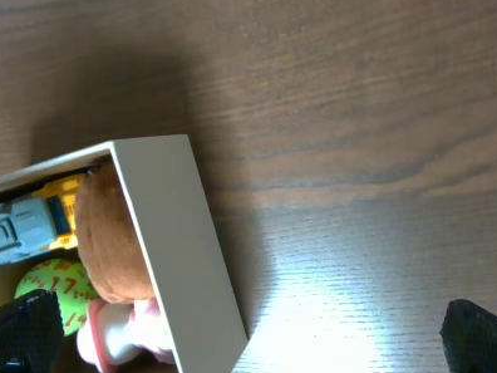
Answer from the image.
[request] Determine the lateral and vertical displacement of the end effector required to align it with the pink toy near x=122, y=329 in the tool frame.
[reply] It's 10.3 centimeters to the left and 17.7 centimeters down.
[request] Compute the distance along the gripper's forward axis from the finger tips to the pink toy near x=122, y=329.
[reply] Approx. 17.6 centimeters.
